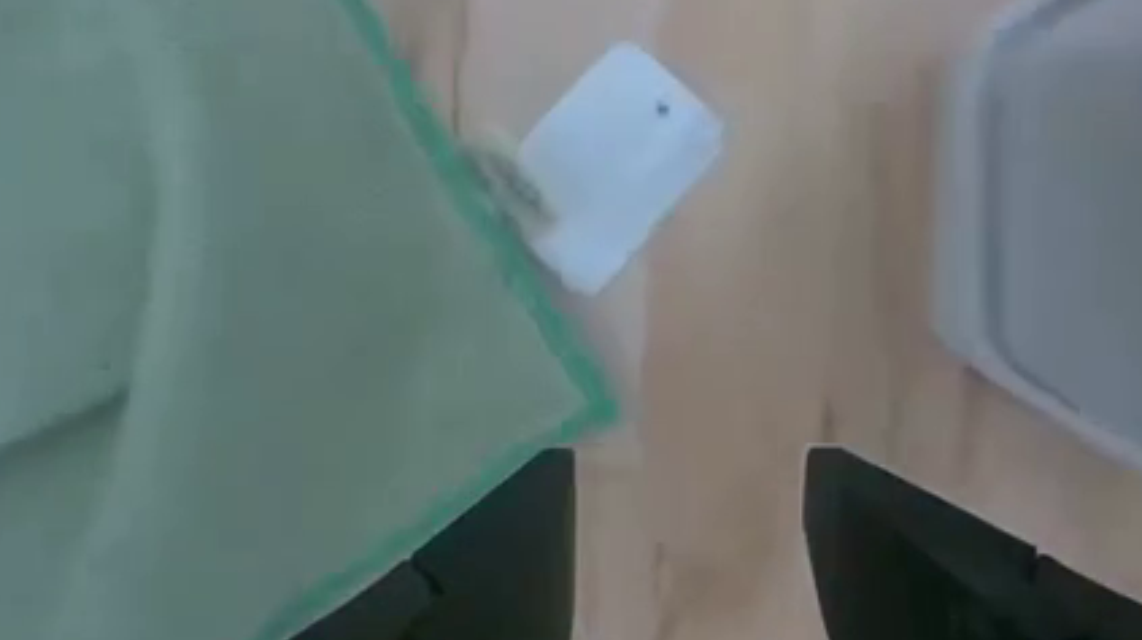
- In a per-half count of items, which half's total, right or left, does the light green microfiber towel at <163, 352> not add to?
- right
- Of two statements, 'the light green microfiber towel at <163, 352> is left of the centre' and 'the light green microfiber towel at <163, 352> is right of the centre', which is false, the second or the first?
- the second
